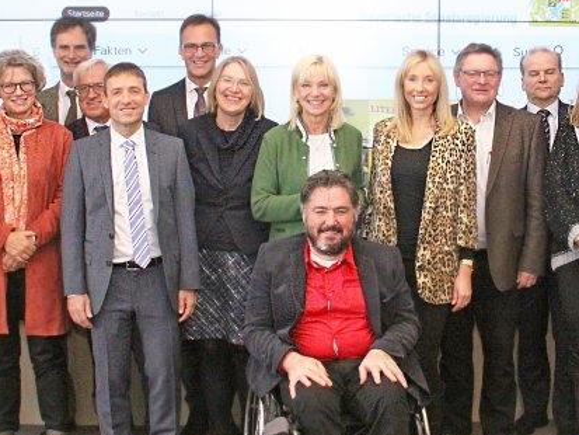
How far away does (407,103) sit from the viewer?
12.6 ft

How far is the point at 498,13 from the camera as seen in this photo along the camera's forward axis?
5034mm

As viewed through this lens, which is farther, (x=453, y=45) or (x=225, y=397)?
(x=453, y=45)

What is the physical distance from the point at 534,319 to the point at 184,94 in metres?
1.82

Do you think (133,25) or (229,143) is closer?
(229,143)

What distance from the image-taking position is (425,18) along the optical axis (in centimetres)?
506

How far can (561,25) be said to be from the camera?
16.5ft

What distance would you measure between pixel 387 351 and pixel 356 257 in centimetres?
34

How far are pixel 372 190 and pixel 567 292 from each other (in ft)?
2.73

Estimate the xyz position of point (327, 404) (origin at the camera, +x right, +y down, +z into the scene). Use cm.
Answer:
(11, 56, 308)

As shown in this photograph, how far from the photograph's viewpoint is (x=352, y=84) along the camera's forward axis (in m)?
5.09

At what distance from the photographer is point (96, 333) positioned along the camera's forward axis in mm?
3824

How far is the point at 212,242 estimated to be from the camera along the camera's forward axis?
3.99 metres

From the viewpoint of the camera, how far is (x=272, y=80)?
5075 mm

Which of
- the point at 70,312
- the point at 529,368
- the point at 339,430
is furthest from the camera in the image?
the point at 529,368

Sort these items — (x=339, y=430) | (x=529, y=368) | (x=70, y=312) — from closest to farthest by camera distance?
1. (x=339, y=430)
2. (x=70, y=312)
3. (x=529, y=368)

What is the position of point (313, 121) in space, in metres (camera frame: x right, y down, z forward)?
(0.09, -0.36, 3.86)

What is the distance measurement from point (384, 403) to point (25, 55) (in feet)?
6.55

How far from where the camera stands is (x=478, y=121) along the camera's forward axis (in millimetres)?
4029

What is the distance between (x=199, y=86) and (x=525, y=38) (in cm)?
166

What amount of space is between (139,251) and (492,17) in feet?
7.51

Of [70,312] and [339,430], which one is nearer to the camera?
[339,430]

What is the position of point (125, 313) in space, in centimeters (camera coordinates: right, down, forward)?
(-59, 35, 379)
